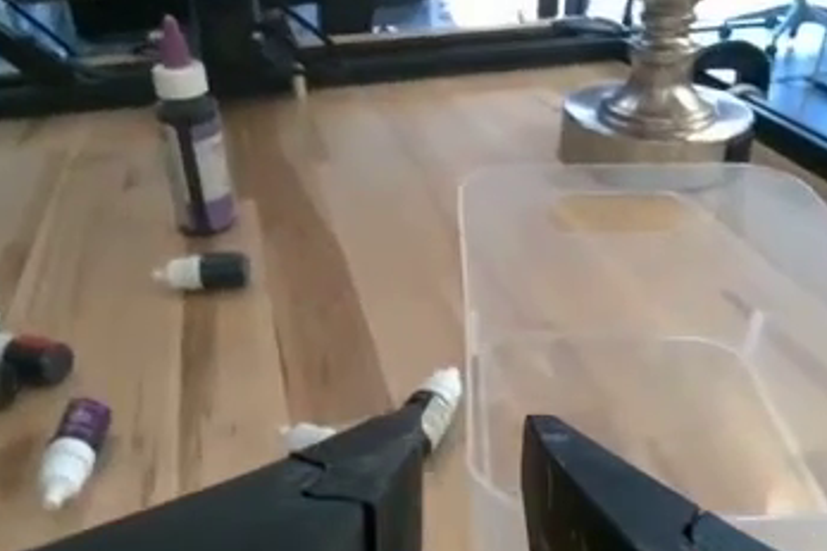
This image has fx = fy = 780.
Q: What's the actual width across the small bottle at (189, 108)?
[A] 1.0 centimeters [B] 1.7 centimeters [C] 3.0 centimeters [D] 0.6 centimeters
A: [C]
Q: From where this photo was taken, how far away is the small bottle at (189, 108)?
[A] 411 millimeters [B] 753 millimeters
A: [A]
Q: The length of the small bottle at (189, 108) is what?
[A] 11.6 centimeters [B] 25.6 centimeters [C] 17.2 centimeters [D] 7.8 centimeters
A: [A]
